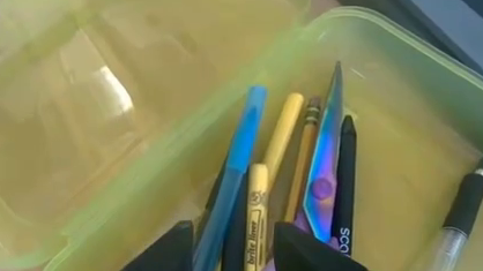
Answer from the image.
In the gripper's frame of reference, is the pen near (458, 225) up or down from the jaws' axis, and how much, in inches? 0.9 down
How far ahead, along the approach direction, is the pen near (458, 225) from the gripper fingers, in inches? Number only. 2.4
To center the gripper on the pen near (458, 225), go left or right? right
